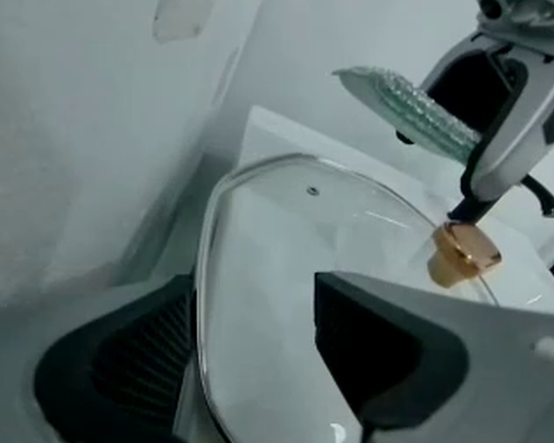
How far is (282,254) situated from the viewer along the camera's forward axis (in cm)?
15.3

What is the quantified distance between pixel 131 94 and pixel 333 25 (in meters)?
0.31

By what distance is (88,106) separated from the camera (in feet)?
0.16

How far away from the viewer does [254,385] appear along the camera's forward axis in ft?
0.41

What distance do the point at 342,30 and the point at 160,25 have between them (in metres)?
0.30

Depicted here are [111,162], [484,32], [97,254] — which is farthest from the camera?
[484,32]

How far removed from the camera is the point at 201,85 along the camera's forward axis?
0.15 m

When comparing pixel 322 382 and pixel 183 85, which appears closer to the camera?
pixel 183 85

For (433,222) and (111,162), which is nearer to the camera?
(111,162)

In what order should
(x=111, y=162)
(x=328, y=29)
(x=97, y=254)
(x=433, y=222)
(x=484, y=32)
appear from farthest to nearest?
(x=433, y=222)
(x=328, y=29)
(x=484, y=32)
(x=97, y=254)
(x=111, y=162)

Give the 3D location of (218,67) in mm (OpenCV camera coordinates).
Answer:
(-45, -119, 180)

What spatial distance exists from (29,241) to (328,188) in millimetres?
240

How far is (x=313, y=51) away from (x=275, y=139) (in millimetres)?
137

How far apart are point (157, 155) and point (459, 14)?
419 mm

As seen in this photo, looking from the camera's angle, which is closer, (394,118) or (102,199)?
(102,199)

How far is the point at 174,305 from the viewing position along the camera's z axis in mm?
85

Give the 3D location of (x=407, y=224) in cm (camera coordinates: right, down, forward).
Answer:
(14.8, 0.8, 29.6)

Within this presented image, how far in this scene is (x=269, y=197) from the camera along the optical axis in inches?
8.15

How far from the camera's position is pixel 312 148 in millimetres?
305

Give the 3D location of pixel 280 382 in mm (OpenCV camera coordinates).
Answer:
(2, 70, 113)

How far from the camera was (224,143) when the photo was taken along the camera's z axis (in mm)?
376

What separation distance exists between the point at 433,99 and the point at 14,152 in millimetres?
250

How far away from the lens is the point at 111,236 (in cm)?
10.6
